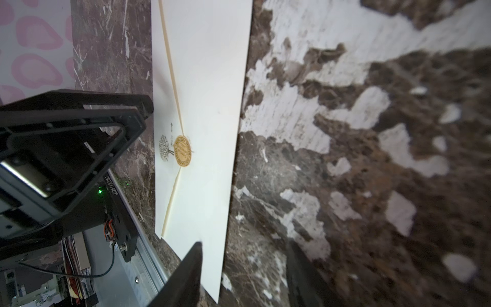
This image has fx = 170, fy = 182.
[request] Would the round gold seal have a smaller row number than the envelope in an image array where row 0 is the top?
[reply] no
[request] If the picture were flipped upside down, would the round gold seal be below the envelope?
[reply] no
